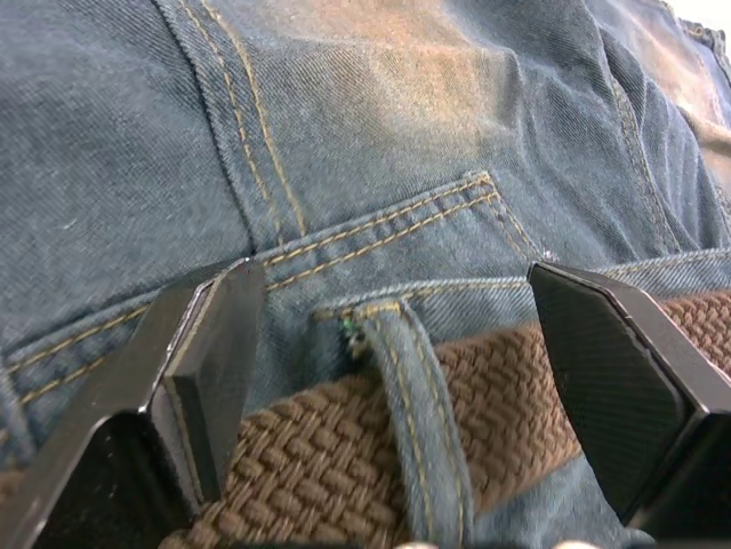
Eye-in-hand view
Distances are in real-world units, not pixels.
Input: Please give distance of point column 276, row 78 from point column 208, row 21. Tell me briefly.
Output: ~0.02 metres
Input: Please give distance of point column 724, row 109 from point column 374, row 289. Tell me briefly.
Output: ~0.30 metres
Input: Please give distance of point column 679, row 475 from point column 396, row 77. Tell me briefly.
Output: ~0.13 metres
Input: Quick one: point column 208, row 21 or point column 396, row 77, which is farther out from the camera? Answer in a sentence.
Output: Point column 396, row 77 is further.
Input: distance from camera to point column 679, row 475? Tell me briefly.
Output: 0.06 metres or so.
